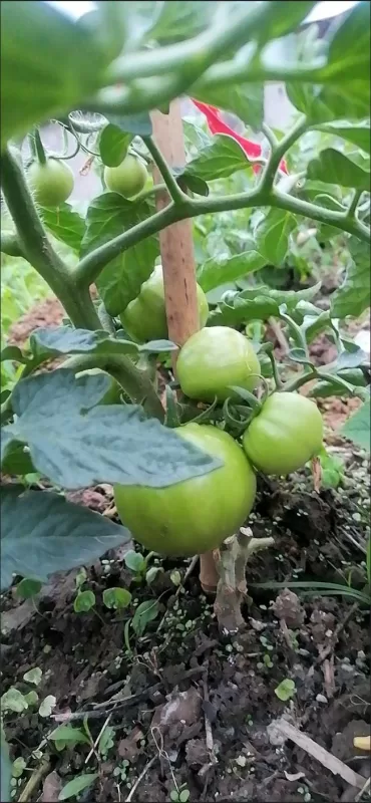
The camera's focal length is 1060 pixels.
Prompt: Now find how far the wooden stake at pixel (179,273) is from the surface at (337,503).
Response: Around 25.7 centimetres

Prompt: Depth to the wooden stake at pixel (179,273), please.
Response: Around 64.8 centimetres

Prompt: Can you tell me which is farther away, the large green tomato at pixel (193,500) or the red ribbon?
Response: The red ribbon

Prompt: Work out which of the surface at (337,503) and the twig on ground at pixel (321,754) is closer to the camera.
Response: The twig on ground at pixel (321,754)

